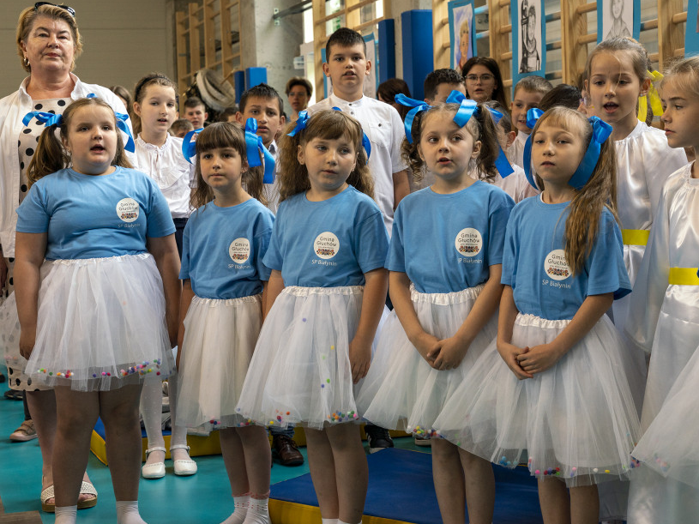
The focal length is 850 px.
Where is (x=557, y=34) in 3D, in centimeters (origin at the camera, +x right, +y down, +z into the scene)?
(140, -153, 567)

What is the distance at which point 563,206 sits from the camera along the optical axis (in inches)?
85.4

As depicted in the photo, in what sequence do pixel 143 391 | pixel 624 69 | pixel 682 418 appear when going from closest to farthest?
pixel 682 418 < pixel 624 69 < pixel 143 391

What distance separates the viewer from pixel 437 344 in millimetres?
2272

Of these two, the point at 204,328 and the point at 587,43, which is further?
the point at 587,43

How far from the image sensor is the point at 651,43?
4.80 metres

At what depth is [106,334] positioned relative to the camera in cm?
258

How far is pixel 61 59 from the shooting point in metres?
3.05

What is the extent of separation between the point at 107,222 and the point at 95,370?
0.46 m

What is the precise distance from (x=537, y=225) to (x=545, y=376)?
39cm

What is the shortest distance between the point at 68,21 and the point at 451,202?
1613mm

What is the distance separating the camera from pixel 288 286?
2.57 m

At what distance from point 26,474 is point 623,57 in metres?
2.87

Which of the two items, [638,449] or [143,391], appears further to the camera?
[143,391]

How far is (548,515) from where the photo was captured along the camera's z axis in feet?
7.02

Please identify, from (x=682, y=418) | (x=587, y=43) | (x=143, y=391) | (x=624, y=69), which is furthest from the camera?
(x=587, y=43)

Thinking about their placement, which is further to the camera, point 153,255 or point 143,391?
point 143,391

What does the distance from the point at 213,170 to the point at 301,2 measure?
7.58 m

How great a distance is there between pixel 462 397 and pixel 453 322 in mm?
216

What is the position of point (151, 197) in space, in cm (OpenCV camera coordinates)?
(-64, -21, 280)

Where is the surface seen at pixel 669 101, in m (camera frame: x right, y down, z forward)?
(0.82, -0.41, 2.15)

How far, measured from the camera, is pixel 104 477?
3524 millimetres

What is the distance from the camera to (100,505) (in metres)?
3.15
